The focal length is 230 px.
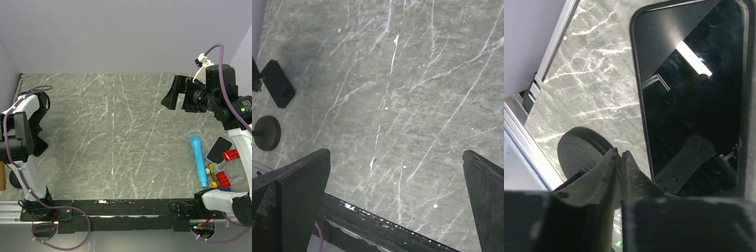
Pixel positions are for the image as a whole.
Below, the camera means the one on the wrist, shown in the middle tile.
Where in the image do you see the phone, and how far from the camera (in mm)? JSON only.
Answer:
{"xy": [278, 90], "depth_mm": 719}

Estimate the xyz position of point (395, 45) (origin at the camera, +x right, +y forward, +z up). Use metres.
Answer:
(0.042, 0.534, 0.190)

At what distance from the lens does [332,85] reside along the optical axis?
0.627 meters

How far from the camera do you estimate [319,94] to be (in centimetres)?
64.8

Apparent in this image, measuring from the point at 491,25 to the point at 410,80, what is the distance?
198 mm

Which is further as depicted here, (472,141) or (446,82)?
(446,82)

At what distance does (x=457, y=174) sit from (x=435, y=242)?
0.510 ft

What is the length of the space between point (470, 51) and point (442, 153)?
21.9 centimetres

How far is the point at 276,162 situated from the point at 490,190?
28.89 inches

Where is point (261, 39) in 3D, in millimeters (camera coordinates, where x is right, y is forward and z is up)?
(-377, 781, 281)

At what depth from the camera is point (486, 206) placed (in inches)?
3.99

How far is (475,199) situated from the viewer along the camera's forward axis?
118mm

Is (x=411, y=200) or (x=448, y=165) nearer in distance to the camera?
(x=448, y=165)

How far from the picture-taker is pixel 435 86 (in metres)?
0.482

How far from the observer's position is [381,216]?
54.1cm

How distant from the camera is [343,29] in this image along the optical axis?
24.11 inches

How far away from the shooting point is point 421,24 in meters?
0.502

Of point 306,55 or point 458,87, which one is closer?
point 458,87
